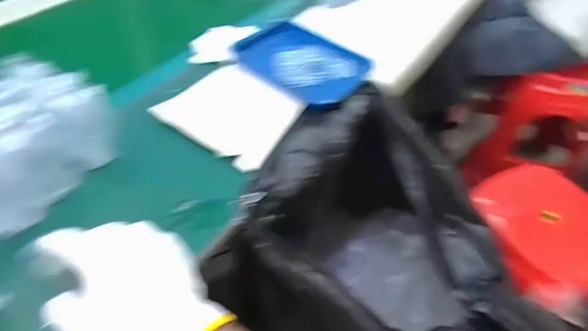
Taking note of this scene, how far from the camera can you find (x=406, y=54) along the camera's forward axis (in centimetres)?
104.8

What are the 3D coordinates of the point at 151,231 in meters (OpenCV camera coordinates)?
(-0.149, 0.068, 0.433)

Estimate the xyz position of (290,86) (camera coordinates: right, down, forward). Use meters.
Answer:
(-0.006, -0.127, 0.665)

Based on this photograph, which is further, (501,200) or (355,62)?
(501,200)

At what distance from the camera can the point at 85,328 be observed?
1.172 ft

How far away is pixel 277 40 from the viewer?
0.743 meters

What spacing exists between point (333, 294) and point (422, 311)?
0.299 m

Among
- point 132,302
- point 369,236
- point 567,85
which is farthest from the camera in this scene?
point 567,85

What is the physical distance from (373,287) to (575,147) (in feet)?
4.115

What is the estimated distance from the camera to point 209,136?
56.7 cm

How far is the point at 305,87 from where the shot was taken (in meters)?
0.664

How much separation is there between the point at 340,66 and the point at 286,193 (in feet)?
0.941

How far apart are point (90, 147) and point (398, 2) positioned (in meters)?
0.804

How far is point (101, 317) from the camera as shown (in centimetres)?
36.4

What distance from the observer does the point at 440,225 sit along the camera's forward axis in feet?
2.149

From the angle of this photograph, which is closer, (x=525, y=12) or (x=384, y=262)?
(x=384, y=262)

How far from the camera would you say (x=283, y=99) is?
638 mm

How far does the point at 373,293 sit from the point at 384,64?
58.5 centimetres

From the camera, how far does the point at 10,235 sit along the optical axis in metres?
0.425

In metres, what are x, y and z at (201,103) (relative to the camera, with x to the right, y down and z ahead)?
(-0.137, -0.092, 0.614)

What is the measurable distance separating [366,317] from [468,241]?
0.770ft

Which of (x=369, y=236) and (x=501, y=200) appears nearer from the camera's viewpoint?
(x=369, y=236)

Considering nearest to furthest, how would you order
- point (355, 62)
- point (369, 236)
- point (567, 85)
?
1. point (355, 62)
2. point (369, 236)
3. point (567, 85)
